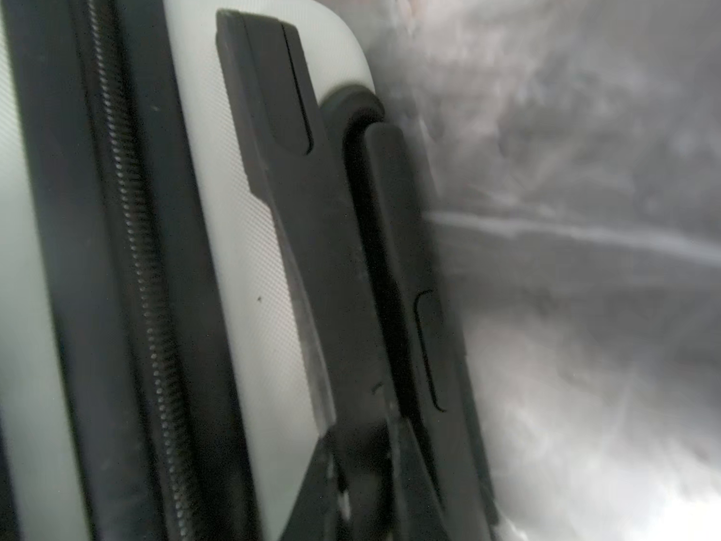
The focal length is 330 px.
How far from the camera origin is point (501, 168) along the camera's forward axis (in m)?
0.11

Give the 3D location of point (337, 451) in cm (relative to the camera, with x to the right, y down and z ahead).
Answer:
(-0.5, 3.9, 7.6)

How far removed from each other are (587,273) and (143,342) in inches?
4.52

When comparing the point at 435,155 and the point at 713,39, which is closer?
the point at 713,39

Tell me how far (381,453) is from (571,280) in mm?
69

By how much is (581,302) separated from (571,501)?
6.4cm

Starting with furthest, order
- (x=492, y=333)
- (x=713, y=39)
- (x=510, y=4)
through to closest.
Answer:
1. (x=492, y=333)
2. (x=510, y=4)
3. (x=713, y=39)

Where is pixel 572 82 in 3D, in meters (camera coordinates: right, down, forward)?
(0.056, -0.047, 0.084)

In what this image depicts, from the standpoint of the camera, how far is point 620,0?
0.07 meters

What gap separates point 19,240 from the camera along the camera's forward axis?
7.1cm

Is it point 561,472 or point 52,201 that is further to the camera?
point 561,472

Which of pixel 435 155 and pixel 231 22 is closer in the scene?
pixel 231 22

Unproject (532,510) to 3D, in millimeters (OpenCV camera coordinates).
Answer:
(63, 82, 123)

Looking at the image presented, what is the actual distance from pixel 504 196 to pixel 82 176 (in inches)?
4.57

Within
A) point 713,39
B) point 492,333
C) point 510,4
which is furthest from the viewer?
point 492,333

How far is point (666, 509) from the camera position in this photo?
0.09 m

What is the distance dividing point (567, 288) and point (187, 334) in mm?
105

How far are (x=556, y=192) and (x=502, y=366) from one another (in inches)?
2.44

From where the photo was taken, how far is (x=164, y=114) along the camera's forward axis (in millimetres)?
82

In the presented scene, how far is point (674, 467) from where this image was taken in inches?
3.22

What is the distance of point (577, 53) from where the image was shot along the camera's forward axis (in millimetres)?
82

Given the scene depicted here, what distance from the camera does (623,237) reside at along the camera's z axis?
3.21 inches

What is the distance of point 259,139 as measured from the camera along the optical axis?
0.256 ft
